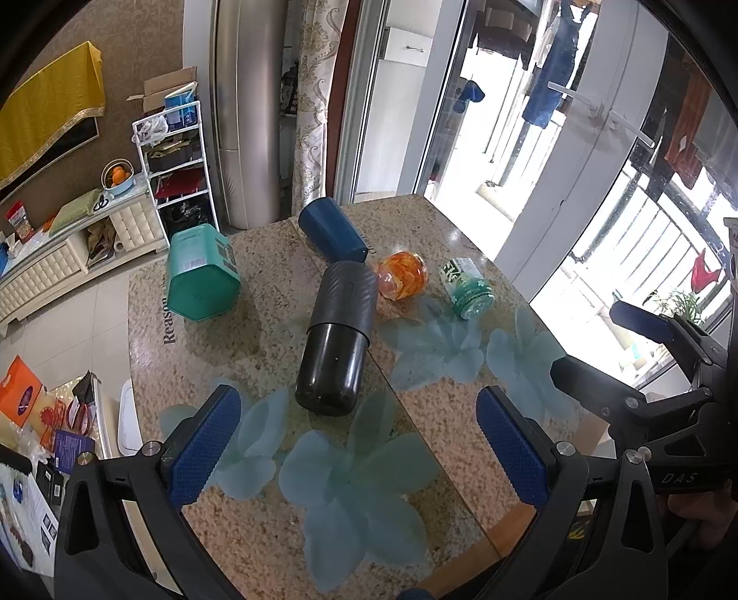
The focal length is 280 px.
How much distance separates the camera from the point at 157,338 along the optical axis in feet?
1.08

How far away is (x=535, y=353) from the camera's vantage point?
410 mm

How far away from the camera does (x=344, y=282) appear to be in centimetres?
33.6

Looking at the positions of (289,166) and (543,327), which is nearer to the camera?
(543,327)

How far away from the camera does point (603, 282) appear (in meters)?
1.61

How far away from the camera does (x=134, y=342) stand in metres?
0.32

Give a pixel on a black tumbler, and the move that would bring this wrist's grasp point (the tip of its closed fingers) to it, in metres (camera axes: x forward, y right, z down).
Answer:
[335,342], offset (0.165, -0.029, 0.002)

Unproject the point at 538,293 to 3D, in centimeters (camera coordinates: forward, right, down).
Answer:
(72.9, 52.5, -3.9)

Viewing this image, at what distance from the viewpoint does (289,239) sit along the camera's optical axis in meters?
0.48

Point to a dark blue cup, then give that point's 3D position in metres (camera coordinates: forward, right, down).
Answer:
(332, 230), at (0.423, -0.047, -0.118)

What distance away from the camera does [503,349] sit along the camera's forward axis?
40.6 centimetres

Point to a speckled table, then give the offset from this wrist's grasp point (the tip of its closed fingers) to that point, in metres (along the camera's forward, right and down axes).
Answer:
(240, 531), offset (0.082, -0.133, 0.208)

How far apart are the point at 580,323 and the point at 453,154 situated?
147.7 cm

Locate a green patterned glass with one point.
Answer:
(467, 287)

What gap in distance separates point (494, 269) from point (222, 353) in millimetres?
501

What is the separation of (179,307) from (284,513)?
0.933ft

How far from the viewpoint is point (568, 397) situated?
366 millimetres

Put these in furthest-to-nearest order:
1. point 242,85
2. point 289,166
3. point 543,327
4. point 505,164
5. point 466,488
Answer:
point 505,164 > point 289,166 > point 242,85 > point 543,327 > point 466,488

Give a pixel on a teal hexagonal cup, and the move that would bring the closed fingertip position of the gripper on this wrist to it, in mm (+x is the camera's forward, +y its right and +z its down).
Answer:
[201, 273], offset (170, -195, -76)

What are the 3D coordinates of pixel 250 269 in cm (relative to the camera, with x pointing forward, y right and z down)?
(42.9, -18.2, -6.1)

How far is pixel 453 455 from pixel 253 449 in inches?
9.34

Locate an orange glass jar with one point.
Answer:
[404, 275]

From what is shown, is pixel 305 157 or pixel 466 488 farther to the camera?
pixel 305 157
